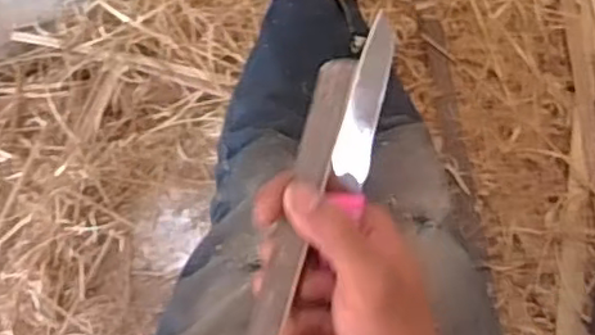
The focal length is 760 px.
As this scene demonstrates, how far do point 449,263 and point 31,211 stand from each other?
1.717 ft

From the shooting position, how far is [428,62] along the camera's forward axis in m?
1.009

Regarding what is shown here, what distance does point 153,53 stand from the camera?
1006mm

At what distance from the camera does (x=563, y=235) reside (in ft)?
3.058

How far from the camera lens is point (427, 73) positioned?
100.7cm

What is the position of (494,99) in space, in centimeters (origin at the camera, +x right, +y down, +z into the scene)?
(25.5, -8.9, 98.7)

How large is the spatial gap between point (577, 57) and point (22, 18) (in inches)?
28.58

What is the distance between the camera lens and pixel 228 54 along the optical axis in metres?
1.020

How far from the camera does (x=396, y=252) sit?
1.290 feet

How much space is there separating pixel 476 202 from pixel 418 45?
22.8cm

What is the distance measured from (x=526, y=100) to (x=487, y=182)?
0.408ft

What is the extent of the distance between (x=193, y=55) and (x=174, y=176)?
6.40 inches

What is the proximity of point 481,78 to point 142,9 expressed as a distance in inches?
17.92

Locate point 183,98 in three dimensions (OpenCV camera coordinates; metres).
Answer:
(-0.151, -0.093, 1.011)

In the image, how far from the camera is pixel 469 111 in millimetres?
985

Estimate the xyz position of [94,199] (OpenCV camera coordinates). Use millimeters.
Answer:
(-247, 38, 935)

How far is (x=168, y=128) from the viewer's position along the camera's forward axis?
1.004 meters

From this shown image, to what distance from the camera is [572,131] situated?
3.211ft
